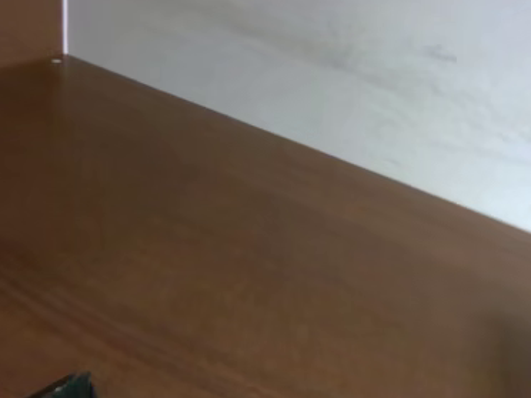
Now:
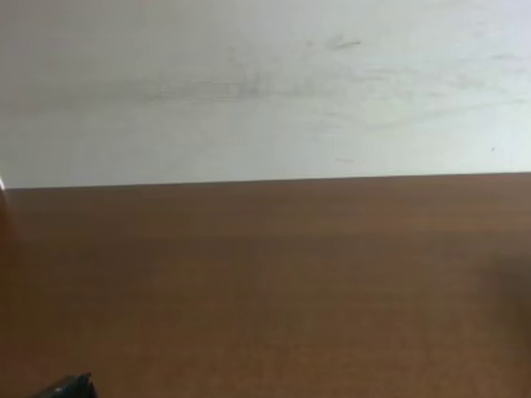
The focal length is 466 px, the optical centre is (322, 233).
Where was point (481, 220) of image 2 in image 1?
[497, 269]
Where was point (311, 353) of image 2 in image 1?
[310, 330]
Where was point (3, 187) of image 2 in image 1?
[65, 51]
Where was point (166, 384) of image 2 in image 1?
[173, 306]
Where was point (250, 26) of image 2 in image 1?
[362, 2]
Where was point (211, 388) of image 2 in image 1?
[213, 327]
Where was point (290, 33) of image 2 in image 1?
[396, 24]
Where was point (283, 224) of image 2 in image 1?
[318, 198]
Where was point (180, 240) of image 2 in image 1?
[220, 175]
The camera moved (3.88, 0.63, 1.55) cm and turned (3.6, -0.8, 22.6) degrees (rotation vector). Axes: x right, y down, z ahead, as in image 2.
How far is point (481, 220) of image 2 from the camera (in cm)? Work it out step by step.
In image 1: (497, 269)
Lens distortion: small
Corrected for the turn = (497, 269) rotated by (-3.6, 0.8, -22.6) degrees = (511, 226)
Disparity in x = 511 - 481 = 30 px
Pixels from centre = 511 - 322 = 189 px
Depth = (focal length * move right - pixels from centre * move ahead) / disparity = (466 * 3.88 - 189 * 1.55) / 30 = (1808.08 - 292.95) / 30 = 1515.13 / 30 = 50.5 cm
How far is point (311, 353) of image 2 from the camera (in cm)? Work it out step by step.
In image 1: (310, 330)
Lens distortion: small
Corrected for the turn = (310, 330) rotated by (-3.6, 0.8, -22.6) degrees = (361, 356)
Disparity in x = 361 - 311 = 50 px
Pixels from centre = 361 - 322 = 39 px
Depth = (focal length * move right - pixels from centre * move ahead) / disparity = (466 * 3.88 - 39 * 1.55) / 50 = (1808.08 - 60.45) / 50 = 1747.63 / 50 = 35.0 cm
